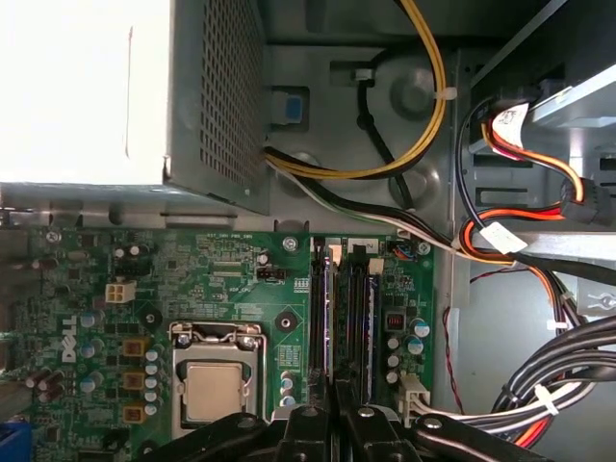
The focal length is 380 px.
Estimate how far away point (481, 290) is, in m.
0.220
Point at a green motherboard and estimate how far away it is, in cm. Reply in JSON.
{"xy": [152, 332], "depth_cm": 20.9}
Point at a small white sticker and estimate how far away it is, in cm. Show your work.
Pixel: (497, 235)
Endpoints: (486, 228), (518, 251)
Size in the image = sqrt((518 - 486)^2 + (251 - 228)^2) = 39 px
Actual size ≈ 1.4 cm
Depth = focal length * actual size / size in the image = 380 * 1.4 / 39 = 13.6 cm
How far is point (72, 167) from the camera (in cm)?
6.7
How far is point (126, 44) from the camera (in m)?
0.066
